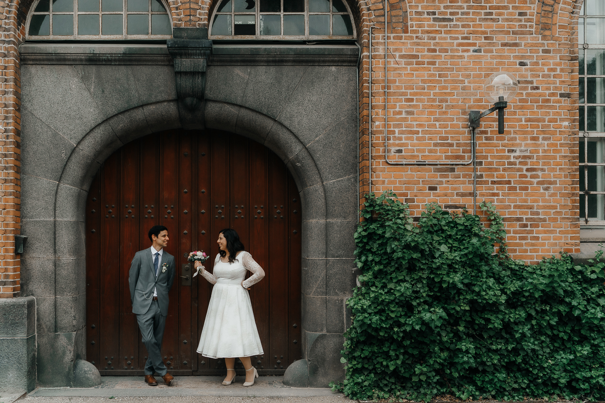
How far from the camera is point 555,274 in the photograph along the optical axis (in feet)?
14.8

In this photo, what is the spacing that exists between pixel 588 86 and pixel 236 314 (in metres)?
5.22

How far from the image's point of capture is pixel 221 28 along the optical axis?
5207 mm

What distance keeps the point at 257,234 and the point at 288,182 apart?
772 millimetres

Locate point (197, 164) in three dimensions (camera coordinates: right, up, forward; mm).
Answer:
(-1334, 470, 5379)

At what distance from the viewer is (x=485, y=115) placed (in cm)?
484

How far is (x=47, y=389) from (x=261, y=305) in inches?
99.4

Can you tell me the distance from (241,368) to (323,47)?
13.4 ft

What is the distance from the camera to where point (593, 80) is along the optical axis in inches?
214

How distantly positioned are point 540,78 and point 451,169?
1.49 meters

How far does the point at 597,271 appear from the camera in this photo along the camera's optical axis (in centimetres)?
463

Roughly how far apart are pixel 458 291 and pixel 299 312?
1944 millimetres

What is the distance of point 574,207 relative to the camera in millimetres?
4895

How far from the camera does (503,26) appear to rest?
491 centimetres

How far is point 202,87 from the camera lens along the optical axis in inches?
192

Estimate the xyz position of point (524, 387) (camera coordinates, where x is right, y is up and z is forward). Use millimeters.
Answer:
(2393, -2004, 4543)

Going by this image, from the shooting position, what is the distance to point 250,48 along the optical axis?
16.3 feet

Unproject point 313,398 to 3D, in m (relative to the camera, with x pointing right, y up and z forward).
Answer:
(0.11, -2.13, 4.56)
